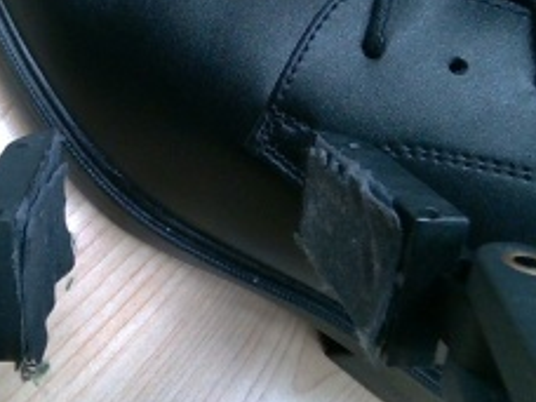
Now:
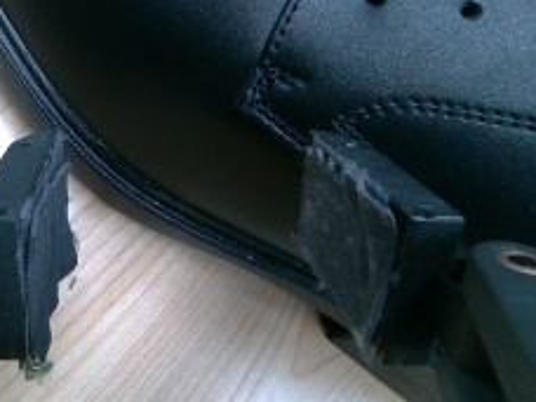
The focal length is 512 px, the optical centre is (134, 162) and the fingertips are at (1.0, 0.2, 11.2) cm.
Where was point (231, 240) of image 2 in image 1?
[238, 265]
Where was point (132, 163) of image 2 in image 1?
[147, 193]
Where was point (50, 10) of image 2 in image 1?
[72, 50]
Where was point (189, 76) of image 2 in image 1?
[201, 115]
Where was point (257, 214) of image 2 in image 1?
[262, 241]
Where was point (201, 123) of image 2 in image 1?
[211, 158]
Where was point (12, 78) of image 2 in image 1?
[26, 97]
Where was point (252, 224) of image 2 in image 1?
[258, 250]
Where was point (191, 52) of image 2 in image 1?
[204, 94]
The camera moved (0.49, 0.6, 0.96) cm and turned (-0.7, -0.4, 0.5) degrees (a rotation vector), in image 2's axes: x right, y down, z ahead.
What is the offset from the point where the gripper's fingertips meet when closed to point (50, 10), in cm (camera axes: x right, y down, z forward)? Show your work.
Match in image 1: (72, 50)
Lens distortion: small
With the camera's turn undone = (72, 50) rotated by (0.7, 0.4, -0.5) degrees = (74, 44)
Shift in y = 44 - 10 = 34 px
Pixels from centre = 44 - 162 = -118 px
Depth = (focal length · move down - pixels from centre · move ahead) / shift = (512 · 0.6 - (-118) · 0.96) / 34 = (307.2 - (-113.28)) / 34 = 420.48 / 34 = 12.4 cm
Right of the camera = (x - centre x) · depth / focal length = (50 - 134) · 12.4 / 512 = -2.0 cm
Down from the camera = (y - centre y) · depth / focal length = (10 - 162) · 12.4 / 512 = -3.7 cm
From the fingertips = (right, down, depth) - fingertips = (-2.0, -3.7, 12.4) - (1.0, 0.2, 11.2) = (-3.0, -3.9, 1.2) cm
Between the fingers? no
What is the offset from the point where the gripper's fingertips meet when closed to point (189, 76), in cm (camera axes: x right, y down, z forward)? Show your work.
Match in image 1: (201, 115)
Lens distortion: small
With the camera's turn undone = (201, 115) rotated by (0.7, 0.4, -0.5) degrees = (204, 108)
Shift in y = 108 - 76 = 32 px
Pixels from centre = 108 - 162 = -54 px
Depth = (focal length · move down - pixels from centre · move ahead) / shift = (512 · 0.6 - (-54) · 0.96) / 32 = (307.2 - (-51.84)) / 32 = 359.04 / 32 = 11.2 cm
Right of the camera = (x - centre x) · depth / focal length = (189 - 134) · 11.2 / 512 = 1.2 cm
Down from the camera = (y - centre y) · depth / focal length = (76 - 162) · 11.2 / 512 = -1.9 cm
From the fingertips = (right, down, depth) - fingertips = (1.2, -1.9, 11.2) - (1.0, 0.2, 11.2) = (0.2, -2.1, 0.0) cm
Between the fingers? no
